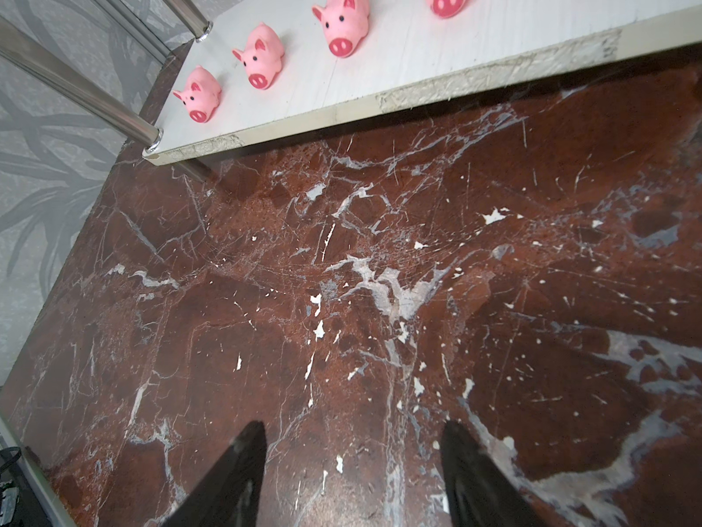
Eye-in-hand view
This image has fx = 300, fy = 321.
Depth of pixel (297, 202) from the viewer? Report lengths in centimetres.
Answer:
roughly 28.8 centimetres
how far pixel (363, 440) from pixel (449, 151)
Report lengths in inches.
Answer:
roughly 7.8 inches
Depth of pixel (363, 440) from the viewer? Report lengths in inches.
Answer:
roughly 7.2 inches
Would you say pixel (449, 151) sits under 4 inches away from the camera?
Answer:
no
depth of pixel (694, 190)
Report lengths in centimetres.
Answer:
roughly 14.9 centimetres
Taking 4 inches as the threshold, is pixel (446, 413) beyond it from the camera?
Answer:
yes
